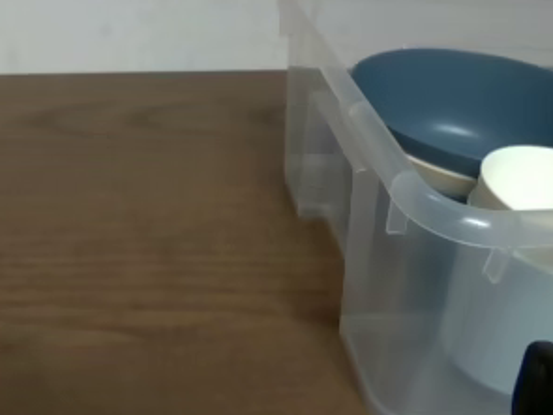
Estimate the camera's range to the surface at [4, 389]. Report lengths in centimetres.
28.5

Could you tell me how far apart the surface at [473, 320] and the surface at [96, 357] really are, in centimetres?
18.1

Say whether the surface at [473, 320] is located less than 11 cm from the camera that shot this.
No

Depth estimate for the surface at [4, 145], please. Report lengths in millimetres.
460

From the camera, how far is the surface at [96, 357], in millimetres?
308

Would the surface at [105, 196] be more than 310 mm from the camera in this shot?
Yes

